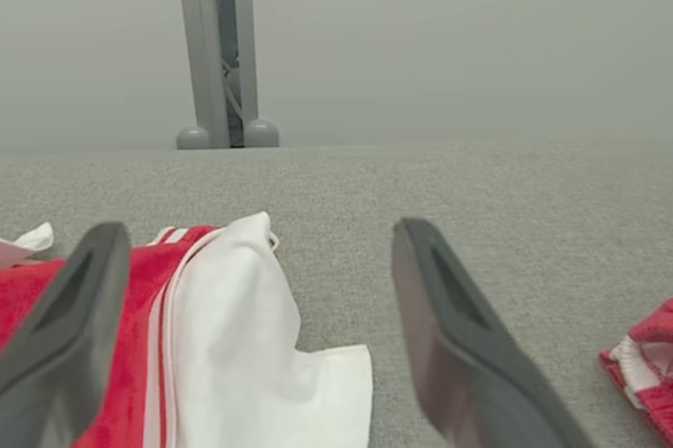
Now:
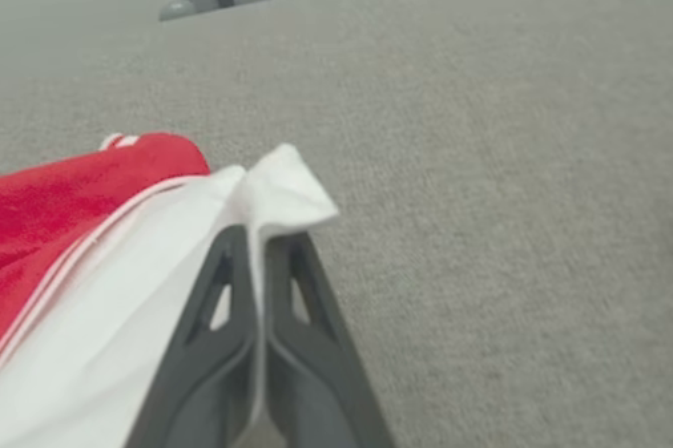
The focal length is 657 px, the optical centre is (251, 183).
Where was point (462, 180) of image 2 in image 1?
hidden
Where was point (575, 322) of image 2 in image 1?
hidden
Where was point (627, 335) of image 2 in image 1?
hidden
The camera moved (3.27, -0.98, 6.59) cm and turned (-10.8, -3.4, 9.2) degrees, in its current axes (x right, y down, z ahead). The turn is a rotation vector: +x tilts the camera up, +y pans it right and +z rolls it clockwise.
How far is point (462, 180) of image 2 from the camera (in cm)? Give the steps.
In image 1: hidden, so can't triangulate
Estimated depth ≈ 21.4 cm
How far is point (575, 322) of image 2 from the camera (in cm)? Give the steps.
In image 1: hidden, so can't triangulate
Estimated depth ≈ 16.8 cm
